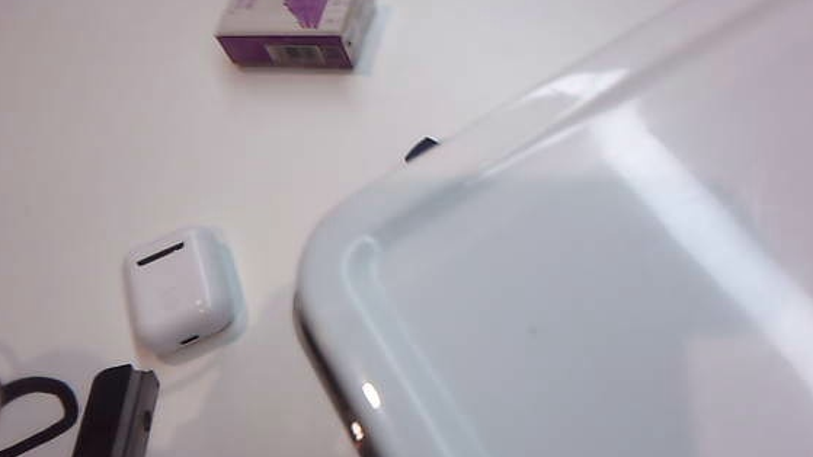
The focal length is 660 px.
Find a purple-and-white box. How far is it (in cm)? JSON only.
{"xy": [294, 15], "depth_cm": 35.3}
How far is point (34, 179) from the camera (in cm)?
36.7
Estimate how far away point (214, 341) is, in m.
0.29
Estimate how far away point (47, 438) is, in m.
0.28
